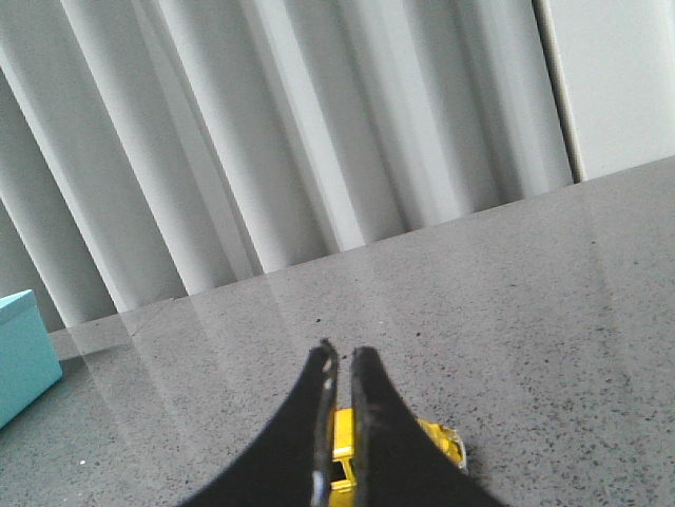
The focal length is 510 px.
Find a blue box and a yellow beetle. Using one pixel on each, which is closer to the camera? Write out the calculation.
Blue box: at (29, 361), depth ~ 52.9 cm
Yellow beetle: at (446, 438), depth ~ 24.2 cm
Comparison: 24.2 < 52.9
Closer: yellow beetle
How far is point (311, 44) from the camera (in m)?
0.62
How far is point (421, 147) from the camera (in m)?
0.65
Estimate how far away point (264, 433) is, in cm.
7.9
